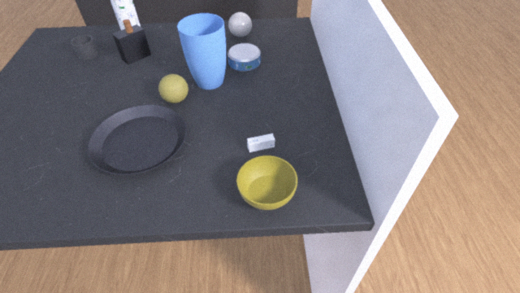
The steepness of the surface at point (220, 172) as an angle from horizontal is 0 degrees.
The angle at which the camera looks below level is 48 degrees.
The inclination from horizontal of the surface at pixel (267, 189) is 0 degrees.
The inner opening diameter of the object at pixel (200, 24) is 9.7 centimeters.
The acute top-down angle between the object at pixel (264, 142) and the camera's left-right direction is 15 degrees.
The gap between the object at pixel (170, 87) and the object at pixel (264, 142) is 19.6 centimeters.
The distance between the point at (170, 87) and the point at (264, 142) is 24.7 centimeters.
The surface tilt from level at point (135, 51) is 90 degrees.
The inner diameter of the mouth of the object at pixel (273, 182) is 9.9 centimeters.
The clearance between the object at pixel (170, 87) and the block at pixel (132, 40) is 17.9 centimeters.
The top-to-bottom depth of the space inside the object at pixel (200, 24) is 14.3 centimeters.
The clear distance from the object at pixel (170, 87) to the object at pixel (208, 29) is 2.6 centimeters.
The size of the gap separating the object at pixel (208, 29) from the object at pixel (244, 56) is 3.1 centimeters.
